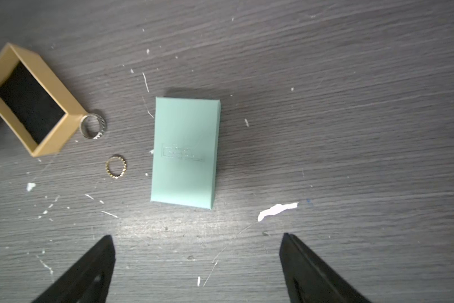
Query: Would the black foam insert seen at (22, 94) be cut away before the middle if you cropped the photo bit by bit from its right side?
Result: no
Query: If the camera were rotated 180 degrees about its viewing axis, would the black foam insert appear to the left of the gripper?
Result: no
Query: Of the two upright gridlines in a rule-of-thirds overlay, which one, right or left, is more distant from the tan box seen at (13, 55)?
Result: right
